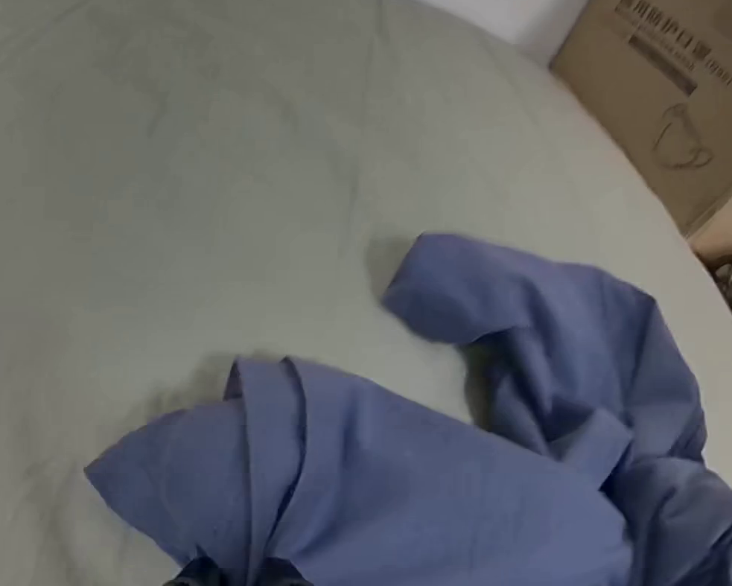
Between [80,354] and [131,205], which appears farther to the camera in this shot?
[131,205]

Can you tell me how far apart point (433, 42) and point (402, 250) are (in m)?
0.473

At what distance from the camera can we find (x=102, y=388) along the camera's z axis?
13.1cm

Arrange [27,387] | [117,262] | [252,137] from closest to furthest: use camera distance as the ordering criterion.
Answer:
1. [27,387]
2. [117,262]
3. [252,137]

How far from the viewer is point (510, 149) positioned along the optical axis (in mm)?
414

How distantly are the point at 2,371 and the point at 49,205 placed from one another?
0.091 metres

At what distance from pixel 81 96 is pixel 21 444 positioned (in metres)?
0.231

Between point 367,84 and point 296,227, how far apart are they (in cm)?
21.7

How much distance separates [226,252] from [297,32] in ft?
1.066

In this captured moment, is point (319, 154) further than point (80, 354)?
Yes

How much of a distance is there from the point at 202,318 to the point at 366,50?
38.7cm

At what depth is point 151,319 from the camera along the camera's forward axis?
156 millimetres

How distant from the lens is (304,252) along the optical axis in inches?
8.32

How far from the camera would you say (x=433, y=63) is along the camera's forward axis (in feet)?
1.597

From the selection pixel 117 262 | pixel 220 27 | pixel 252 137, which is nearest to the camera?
pixel 117 262

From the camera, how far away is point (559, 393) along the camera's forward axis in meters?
0.210

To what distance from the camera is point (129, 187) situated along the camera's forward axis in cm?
19.1

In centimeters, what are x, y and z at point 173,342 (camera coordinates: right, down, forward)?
(-7.6, 1.8, 15.4)

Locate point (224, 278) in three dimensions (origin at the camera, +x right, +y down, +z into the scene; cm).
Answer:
(-6.2, -0.7, 18.2)

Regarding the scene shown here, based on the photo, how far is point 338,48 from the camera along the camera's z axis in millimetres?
400

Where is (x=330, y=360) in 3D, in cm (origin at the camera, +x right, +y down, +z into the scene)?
(-1.5, 2.9, 18.1)

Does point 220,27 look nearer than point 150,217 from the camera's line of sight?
No

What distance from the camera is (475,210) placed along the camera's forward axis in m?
0.305
